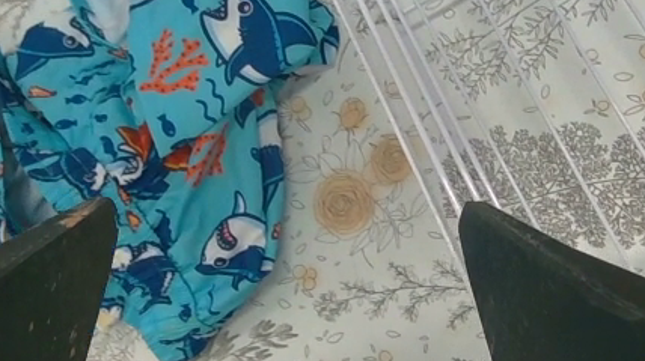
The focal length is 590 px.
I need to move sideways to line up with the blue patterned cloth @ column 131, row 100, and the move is 11 centimetres left.
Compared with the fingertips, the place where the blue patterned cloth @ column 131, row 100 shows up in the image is higher.
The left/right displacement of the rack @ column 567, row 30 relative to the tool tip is 15 centimetres right.
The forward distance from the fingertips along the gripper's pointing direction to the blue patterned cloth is 19 centimetres.
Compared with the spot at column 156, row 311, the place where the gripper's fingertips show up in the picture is higher.
